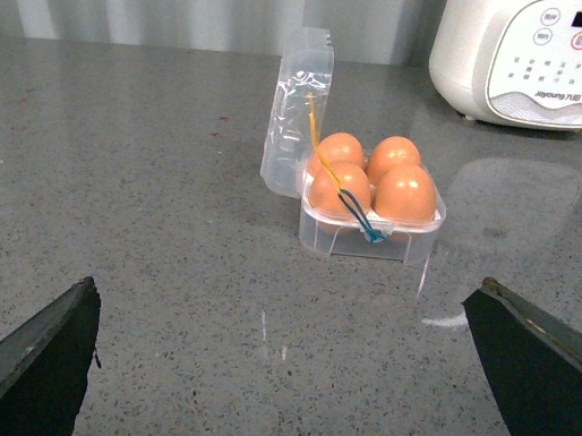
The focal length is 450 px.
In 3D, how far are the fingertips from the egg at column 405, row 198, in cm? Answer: 22.1
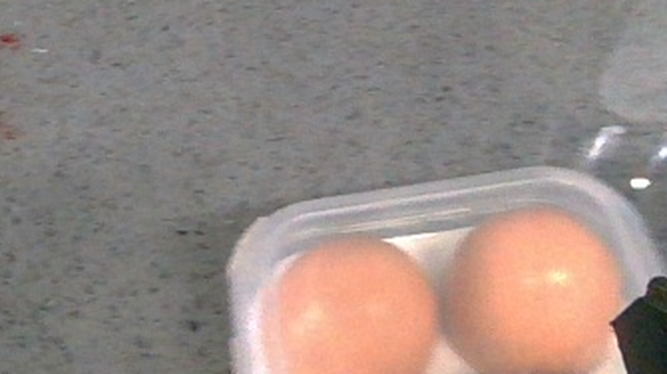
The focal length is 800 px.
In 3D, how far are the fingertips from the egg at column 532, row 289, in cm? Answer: 9.8
